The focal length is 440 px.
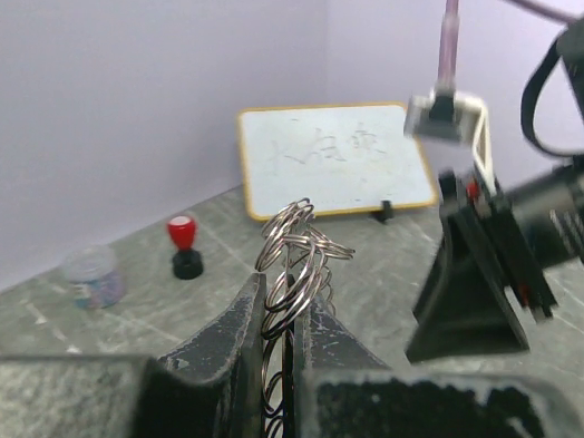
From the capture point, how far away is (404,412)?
32 millimetres

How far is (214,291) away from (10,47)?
360 millimetres

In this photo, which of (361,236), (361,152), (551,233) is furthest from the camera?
(361,152)

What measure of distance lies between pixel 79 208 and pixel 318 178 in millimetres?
350

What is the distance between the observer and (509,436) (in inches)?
1.19

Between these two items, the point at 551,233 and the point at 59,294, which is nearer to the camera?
the point at 551,233

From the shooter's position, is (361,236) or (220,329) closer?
(220,329)

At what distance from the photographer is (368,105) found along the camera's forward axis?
0.767m

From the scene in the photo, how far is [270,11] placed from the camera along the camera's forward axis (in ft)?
2.504

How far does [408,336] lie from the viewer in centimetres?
45.8

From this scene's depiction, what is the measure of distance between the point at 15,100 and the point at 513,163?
0.732 meters

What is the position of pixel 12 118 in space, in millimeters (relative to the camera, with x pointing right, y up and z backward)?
(-329, 118, -524)

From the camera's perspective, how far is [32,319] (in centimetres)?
49.5

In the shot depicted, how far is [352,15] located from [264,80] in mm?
213

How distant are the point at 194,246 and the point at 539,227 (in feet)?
1.564

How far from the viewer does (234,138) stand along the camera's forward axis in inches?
31.50

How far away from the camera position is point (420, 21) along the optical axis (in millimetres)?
752

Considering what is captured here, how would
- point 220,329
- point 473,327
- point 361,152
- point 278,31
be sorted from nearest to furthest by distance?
point 220,329
point 473,327
point 361,152
point 278,31

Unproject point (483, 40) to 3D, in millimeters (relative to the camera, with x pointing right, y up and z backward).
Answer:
(306, 285, -696)

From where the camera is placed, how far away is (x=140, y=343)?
1.503ft

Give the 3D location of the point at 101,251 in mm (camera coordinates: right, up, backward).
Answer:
(-227, -39, -526)

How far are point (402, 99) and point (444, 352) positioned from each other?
2.089 feet

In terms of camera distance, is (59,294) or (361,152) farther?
(361,152)
